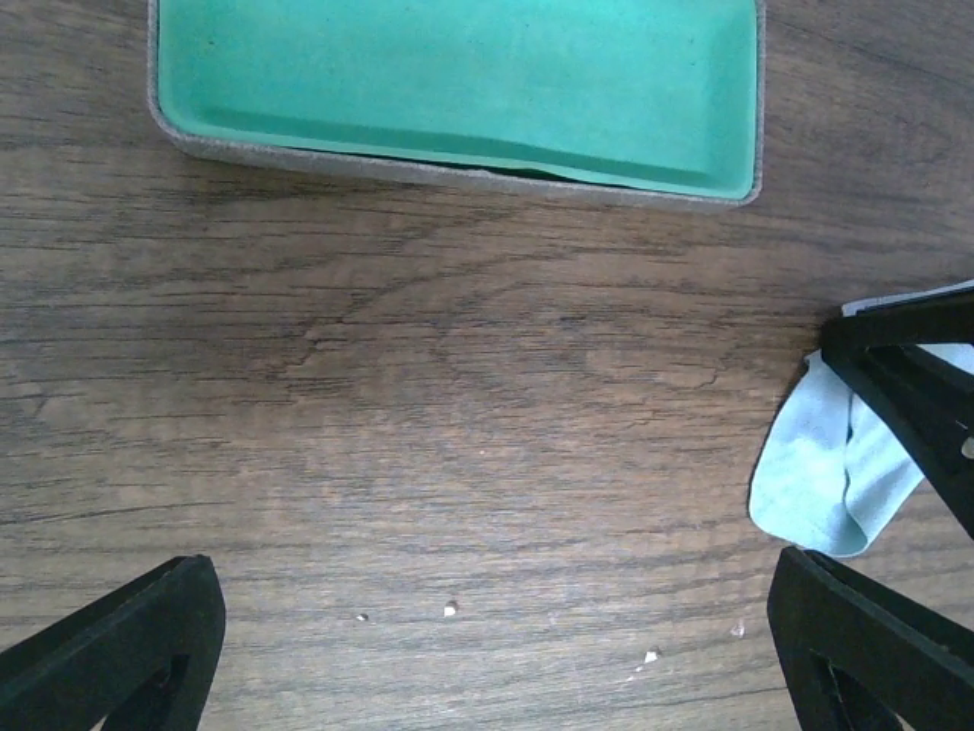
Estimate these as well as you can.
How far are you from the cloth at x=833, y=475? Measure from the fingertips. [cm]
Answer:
16.3
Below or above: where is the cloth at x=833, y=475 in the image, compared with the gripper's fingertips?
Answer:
above
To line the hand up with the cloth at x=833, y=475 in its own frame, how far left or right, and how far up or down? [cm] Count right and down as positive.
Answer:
[11.8, 4.9]
